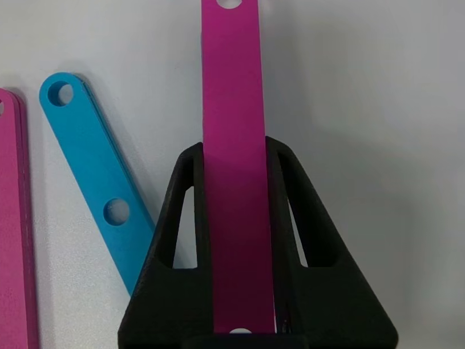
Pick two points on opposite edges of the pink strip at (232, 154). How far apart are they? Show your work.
Real size ~ 2.0 cm
Edge pixels: (203, 156), (266, 152)
Apparent size = sqrt((266 - 203)**2 + (156 - 152)**2) = 63 px
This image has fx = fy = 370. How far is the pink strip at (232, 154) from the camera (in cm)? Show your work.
Depth = focal length * real size / apparent size = 370 * 2.0 / 63 = 11.7 cm
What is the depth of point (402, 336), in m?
0.13
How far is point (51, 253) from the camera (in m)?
0.15
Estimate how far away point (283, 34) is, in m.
0.15
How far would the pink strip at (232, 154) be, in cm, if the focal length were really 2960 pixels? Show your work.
Depth = focal length * real size / apparent size = 2960 * 2.0 / 63 = 94.0 cm
